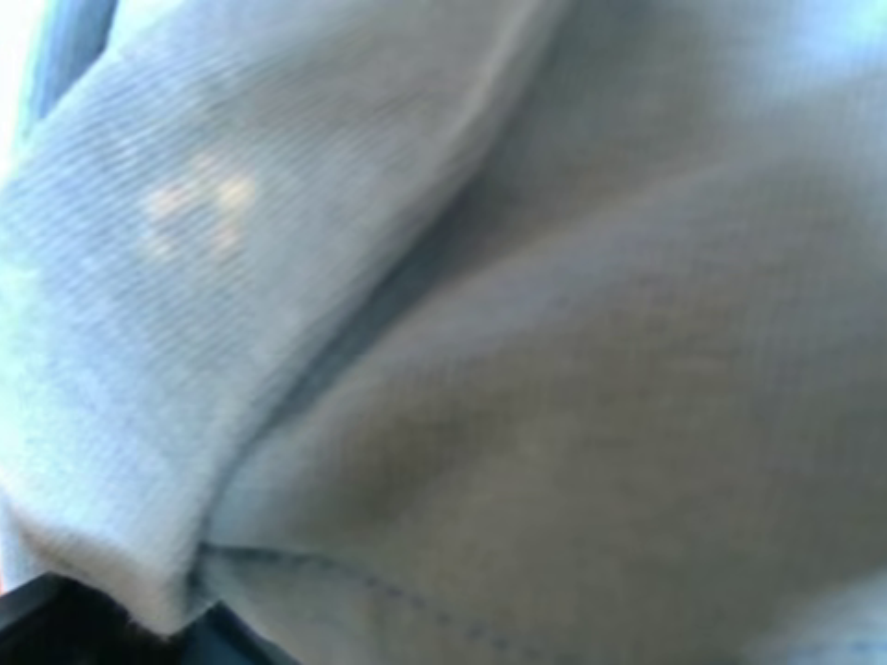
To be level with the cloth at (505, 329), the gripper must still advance 12 millimetres.
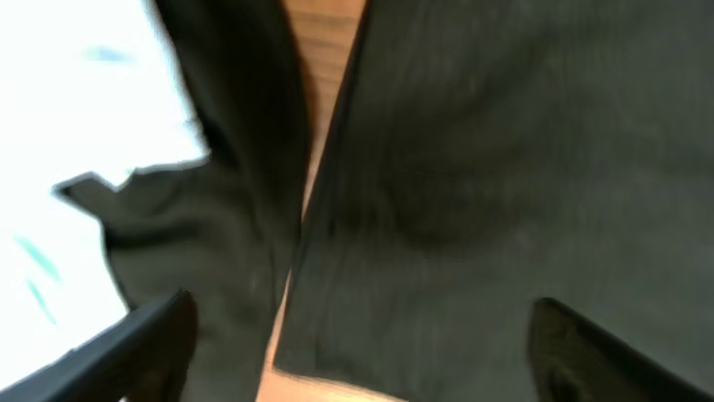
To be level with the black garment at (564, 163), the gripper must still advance 80 millimetres.
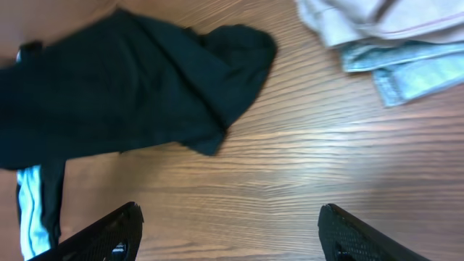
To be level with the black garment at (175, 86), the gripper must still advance 292 millimetres.
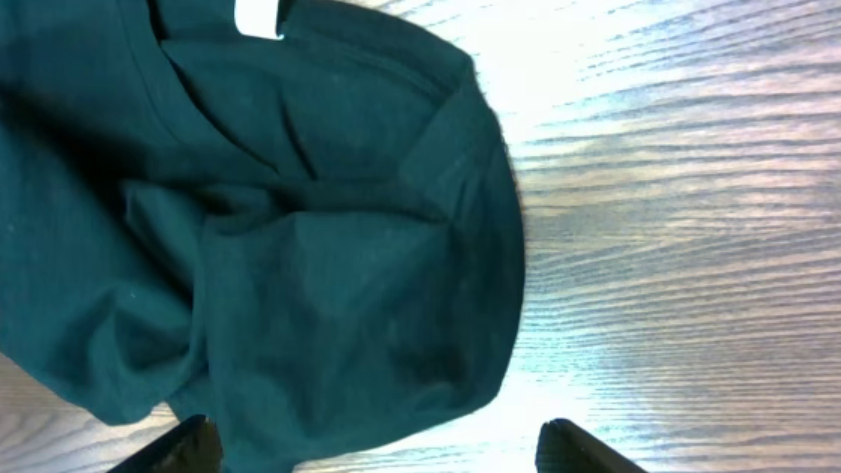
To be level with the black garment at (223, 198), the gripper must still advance 172 millimetres.
